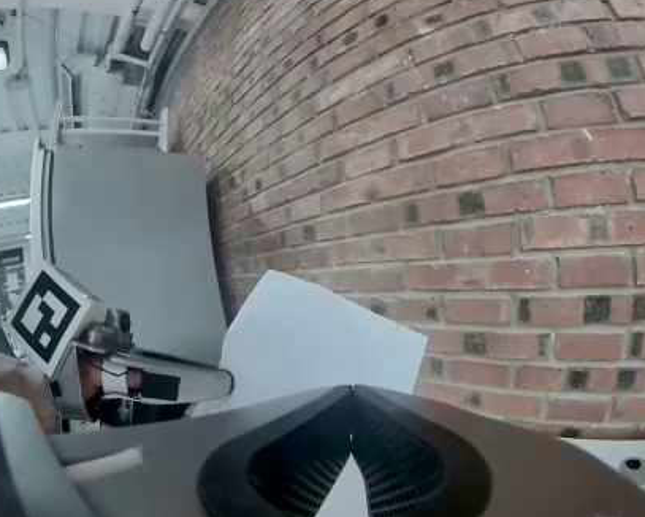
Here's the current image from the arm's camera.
Q1. Farther one, point (290,92) or point (393,173)?
A1. point (290,92)

Q2. point (270,105) further than 30cm from cam
A2. Yep

Q3. Give me the range from the camera to point (320,405). Answer in centimetres.
A3. 8.5

Q4. what depth is point (209,398) at
Answer in centimetres.
A4. 18.6

Q5. What depth would a depth sensor at the camera report for point (332,153)? Answer in centimetres.
A5. 50.7

